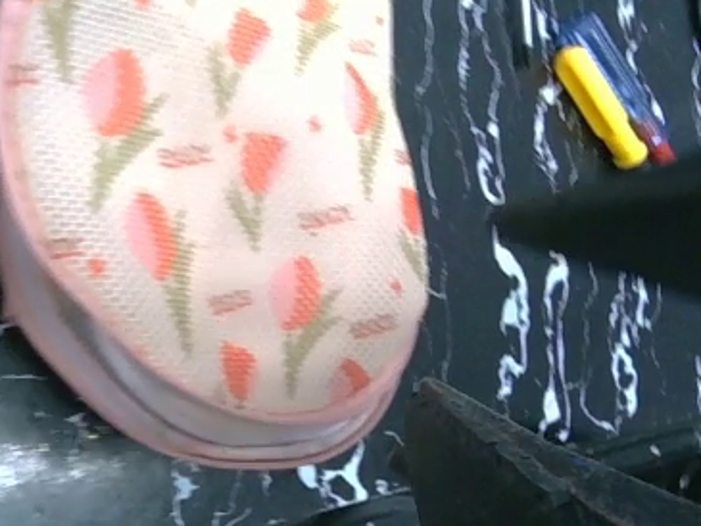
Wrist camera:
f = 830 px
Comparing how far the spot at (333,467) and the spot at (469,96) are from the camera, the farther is the spot at (469,96).
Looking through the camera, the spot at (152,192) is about 0.268 m away.
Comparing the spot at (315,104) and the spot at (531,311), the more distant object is the spot at (531,311).
